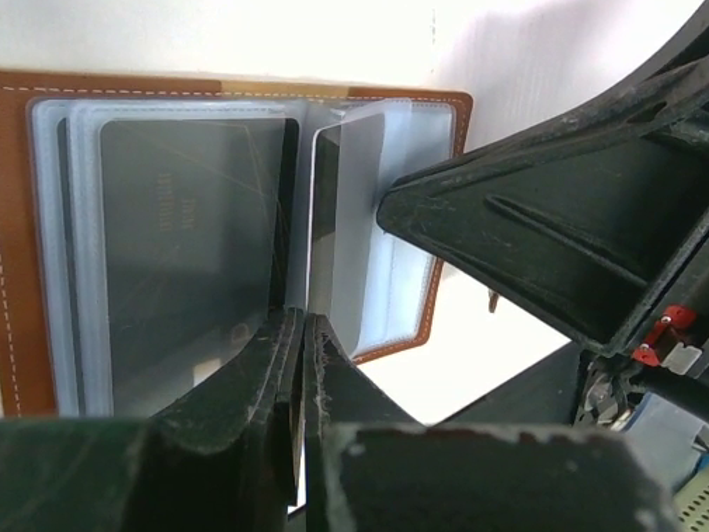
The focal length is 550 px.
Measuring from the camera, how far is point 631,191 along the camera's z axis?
5.93 inches

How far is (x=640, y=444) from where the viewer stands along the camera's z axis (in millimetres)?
535

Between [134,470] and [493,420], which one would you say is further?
[493,420]

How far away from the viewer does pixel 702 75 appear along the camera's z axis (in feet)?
0.447

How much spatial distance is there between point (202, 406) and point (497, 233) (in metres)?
0.113

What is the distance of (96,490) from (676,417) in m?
0.664

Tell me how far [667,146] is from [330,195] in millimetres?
91

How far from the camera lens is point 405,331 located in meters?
0.227

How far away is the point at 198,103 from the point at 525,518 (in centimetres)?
12.8

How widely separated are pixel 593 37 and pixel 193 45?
0.587 ft

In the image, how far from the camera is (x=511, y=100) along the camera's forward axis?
0.718 feet

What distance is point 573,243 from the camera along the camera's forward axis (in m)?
0.159

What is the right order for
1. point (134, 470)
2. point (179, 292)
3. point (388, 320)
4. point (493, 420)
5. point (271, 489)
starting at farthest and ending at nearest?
point (493, 420) > point (388, 320) > point (179, 292) > point (271, 489) > point (134, 470)

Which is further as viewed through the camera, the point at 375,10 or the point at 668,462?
the point at 668,462

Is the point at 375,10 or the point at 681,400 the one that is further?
the point at 681,400

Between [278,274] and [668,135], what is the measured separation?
0.112m

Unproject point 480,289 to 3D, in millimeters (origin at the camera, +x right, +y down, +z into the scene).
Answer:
(58, 11, 259)

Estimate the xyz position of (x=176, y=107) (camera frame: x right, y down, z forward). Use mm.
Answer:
(-43, -39, 131)

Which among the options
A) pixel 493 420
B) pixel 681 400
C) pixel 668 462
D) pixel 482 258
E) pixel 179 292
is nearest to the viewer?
pixel 179 292

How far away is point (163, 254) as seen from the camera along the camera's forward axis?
0.143 m

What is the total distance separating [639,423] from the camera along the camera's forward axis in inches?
19.93

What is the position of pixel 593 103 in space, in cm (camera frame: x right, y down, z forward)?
(7.2, -4.9, 16.9)

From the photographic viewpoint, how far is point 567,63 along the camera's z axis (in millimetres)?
232
